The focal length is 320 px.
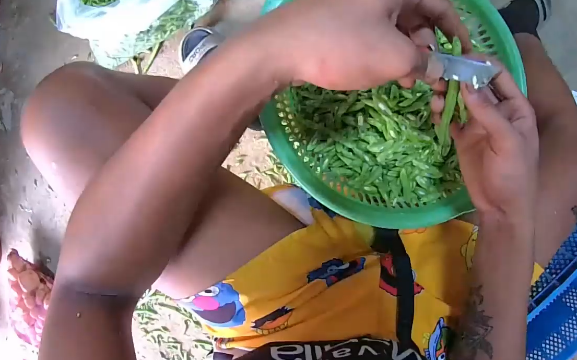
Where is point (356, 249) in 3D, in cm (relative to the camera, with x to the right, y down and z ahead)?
(9.2, 9.4, 42.3)

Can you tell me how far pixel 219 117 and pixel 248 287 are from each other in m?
0.205

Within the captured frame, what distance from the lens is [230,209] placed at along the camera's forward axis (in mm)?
348

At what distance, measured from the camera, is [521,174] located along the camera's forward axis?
0.196 meters

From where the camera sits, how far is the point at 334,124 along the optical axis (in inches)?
14.52

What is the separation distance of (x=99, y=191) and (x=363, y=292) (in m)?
0.285

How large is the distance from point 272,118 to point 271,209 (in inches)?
4.93

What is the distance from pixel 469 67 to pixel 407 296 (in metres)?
0.262

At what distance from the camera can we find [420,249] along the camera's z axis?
40.4 cm

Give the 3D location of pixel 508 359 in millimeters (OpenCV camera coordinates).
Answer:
(238, 183, 242)

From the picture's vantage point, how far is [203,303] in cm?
32.5

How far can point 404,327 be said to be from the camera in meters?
0.324

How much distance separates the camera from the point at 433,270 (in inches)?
14.64

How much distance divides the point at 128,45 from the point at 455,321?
79.4 cm

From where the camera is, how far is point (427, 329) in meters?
0.328

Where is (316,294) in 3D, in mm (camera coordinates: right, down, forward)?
(32, 127, 343)

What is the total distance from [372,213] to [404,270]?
0.092 metres

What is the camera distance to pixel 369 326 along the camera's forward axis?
12.01 inches
